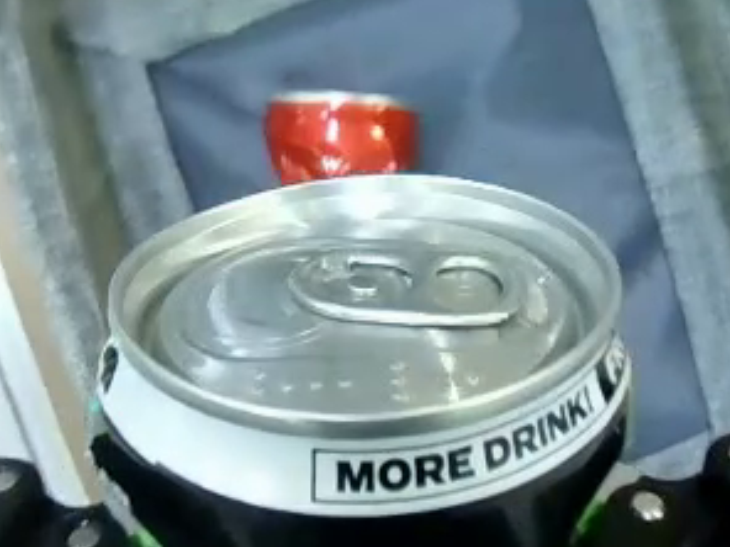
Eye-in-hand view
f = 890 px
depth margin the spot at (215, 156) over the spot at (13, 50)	71 millimetres
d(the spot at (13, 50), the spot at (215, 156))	91 millimetres
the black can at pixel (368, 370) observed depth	108 millimetres
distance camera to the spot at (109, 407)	113 millimetres
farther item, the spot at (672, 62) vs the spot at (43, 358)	the spot at (43, 358)
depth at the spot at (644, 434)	330 millimetres
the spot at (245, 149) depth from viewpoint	322 millimetres
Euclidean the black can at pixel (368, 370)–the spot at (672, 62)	238 millimetres
